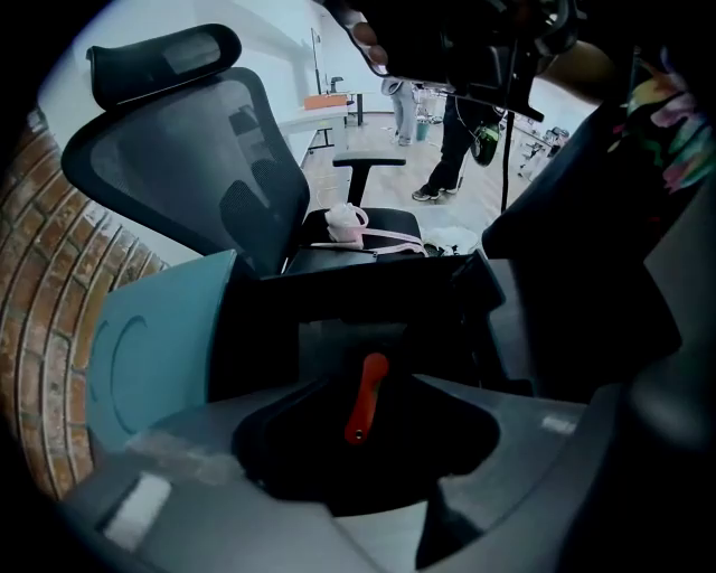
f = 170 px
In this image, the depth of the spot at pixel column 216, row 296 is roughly 2.6in.
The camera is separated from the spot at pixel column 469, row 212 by 48.5in.
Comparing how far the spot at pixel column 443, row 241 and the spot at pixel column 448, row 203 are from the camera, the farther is the spot at pixel column 448, row 203.
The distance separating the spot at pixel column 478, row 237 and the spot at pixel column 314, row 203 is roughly 53.5in.
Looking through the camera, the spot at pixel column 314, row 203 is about 54.3in away.
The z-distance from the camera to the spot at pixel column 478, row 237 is 40.7in.
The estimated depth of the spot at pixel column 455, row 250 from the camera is 38.4in.
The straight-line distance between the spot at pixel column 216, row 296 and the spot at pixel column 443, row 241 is 45.8in.
